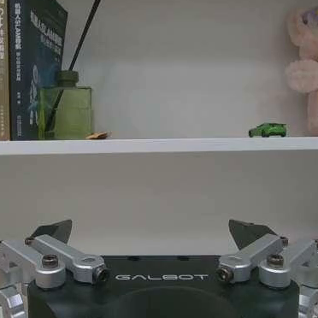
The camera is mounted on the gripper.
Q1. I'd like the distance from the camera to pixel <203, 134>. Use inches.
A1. about 28.6 inches

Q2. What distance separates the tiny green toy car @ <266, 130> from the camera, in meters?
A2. about 0.573 meters

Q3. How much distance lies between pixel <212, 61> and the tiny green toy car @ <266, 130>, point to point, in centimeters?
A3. about 22.7 centimeters

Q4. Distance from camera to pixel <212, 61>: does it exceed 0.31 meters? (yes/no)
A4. yes

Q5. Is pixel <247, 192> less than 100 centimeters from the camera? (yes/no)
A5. yes

